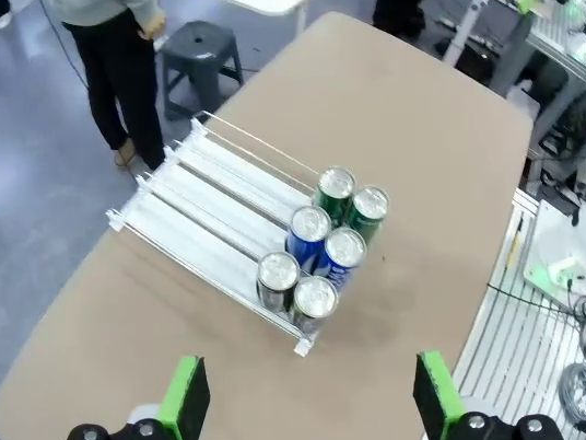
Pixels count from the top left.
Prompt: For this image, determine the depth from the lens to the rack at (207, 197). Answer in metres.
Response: 0.65 m

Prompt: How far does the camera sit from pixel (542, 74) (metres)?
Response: 1.75 m

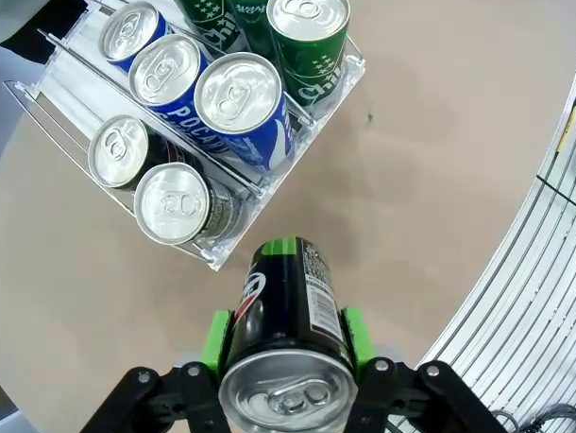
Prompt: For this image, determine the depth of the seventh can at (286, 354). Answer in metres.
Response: 0.10 m

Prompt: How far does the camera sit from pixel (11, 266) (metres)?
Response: 0.36 m

